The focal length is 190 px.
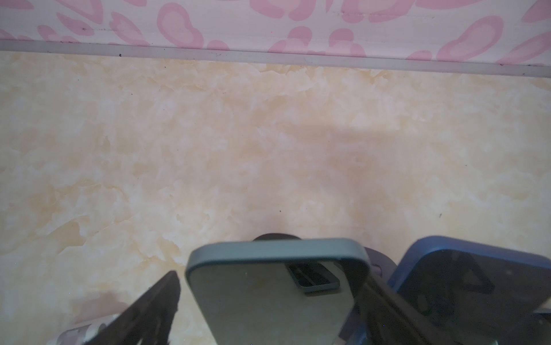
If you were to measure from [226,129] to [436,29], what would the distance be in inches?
11.00

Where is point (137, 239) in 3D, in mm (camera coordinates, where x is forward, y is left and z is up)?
(207, 140, -67)

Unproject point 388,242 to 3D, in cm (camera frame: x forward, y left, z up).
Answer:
(20.0, -12.6, -6.8)

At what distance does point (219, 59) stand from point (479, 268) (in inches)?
11.97

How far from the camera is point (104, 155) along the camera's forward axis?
230mm

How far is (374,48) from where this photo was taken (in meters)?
0.264

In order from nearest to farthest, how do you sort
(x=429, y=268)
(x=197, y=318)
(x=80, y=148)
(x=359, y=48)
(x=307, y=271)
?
(x=307, y=271) → (x=429, y=268) → (x=197, y=318) → (x=80, y=148) → (x=359, y=48)

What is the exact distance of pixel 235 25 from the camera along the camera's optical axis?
250 mm

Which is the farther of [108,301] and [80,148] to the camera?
[80,148]

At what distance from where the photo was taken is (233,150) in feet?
0.748

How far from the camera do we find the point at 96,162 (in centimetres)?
22.9

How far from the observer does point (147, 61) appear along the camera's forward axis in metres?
0.261

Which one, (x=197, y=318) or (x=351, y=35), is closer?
(x=197, y=318)

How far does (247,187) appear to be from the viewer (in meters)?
0.217

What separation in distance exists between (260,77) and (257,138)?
8.0 centimetres

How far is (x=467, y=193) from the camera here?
8.27 inches

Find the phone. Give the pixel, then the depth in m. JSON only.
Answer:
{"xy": [268, 299], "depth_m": 0.081}

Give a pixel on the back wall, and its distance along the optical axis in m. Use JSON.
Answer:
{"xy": [268, 24], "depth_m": 0.245}

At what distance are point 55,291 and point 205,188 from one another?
0.177m
